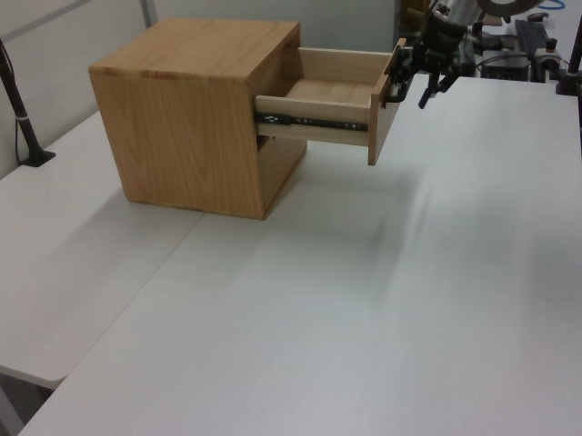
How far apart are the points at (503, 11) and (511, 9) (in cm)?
1.2
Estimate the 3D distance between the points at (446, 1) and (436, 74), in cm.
14.4
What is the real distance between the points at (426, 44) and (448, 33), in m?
0.046
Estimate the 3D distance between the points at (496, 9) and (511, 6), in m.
0.022
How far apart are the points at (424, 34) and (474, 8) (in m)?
0.098
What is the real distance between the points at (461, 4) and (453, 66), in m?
0.138
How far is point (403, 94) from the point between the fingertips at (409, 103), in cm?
3.3
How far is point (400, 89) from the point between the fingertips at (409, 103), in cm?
4.2
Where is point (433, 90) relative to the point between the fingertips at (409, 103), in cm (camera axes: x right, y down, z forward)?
4.1, -1.9, -2.9
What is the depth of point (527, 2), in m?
0.851
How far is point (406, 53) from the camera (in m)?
1.062
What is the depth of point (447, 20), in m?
1.003
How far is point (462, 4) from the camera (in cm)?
97.2
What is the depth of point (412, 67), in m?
1.094
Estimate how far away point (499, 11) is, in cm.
87.3
